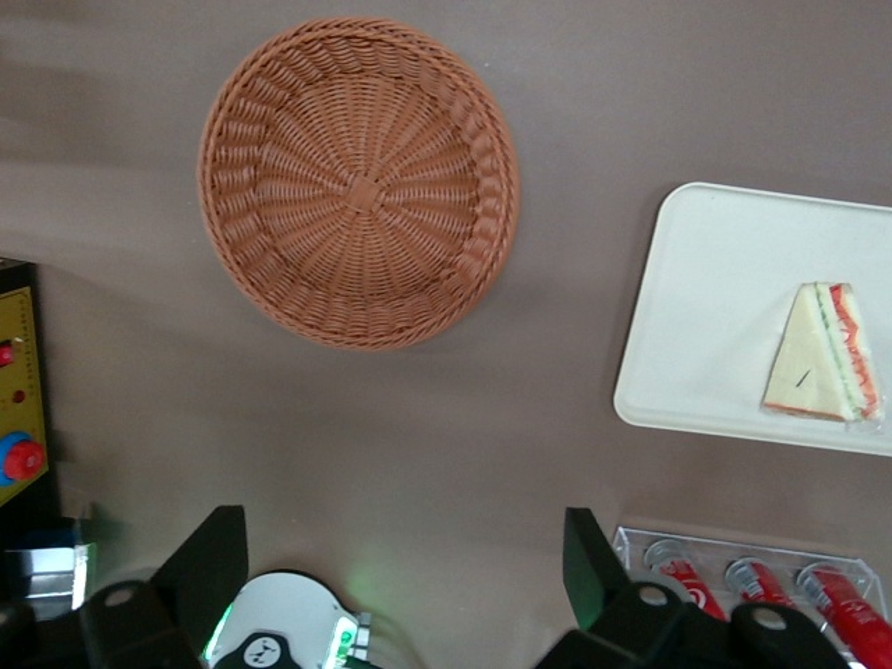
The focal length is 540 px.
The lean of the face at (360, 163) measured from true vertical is 87°.
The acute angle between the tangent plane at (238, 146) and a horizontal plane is 57°.
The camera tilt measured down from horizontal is 71°.
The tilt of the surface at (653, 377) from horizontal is 0°.
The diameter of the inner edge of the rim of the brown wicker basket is 11 inches.
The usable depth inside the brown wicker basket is 2 inches.
